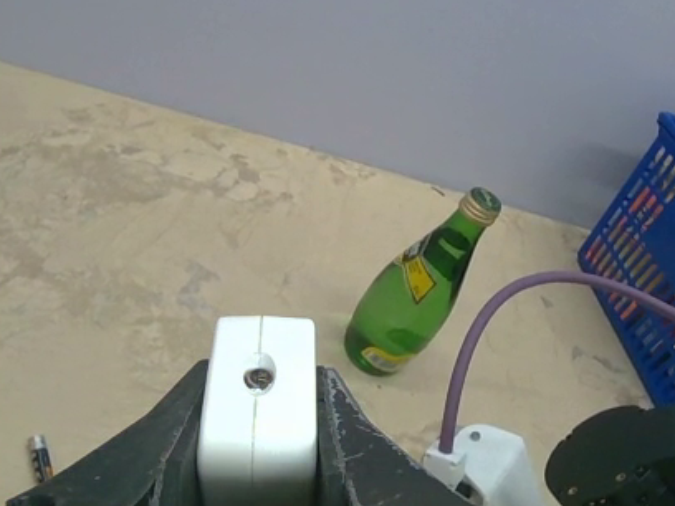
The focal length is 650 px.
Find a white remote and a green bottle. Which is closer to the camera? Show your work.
White remote: pixel (257, 445), depth ≈ 10.1 cm
Green bottle: pixel (409, 301), depth ≈ 50.3 cm
Depths: 10.1 < 50.3
Answer: white remote
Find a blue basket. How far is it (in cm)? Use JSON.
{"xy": [674, 238], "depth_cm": 69.5}
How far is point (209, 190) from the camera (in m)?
0.653
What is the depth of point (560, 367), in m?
0.674
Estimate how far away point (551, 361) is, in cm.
67.5
